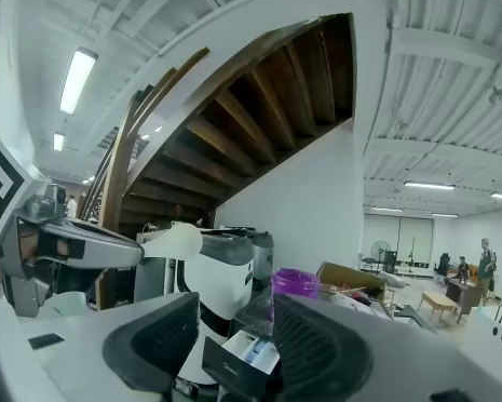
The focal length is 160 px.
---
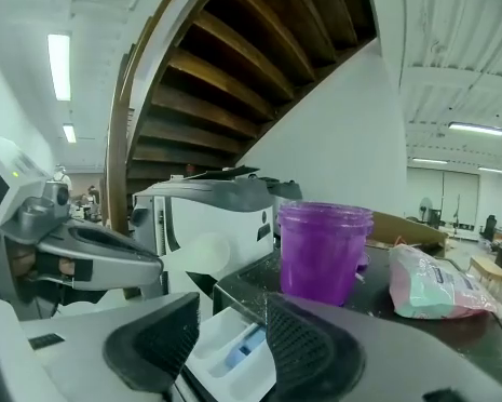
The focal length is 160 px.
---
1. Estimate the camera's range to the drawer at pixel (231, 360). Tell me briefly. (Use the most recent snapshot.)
188 millimeters from the camera.
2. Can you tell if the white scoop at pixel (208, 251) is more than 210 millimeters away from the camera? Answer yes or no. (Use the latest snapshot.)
No.
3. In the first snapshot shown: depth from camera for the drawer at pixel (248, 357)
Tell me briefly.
Estimated at 358 millimeters.
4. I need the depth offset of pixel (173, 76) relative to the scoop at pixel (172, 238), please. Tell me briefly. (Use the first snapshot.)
Roughly 864 millimeters farther from the camera.
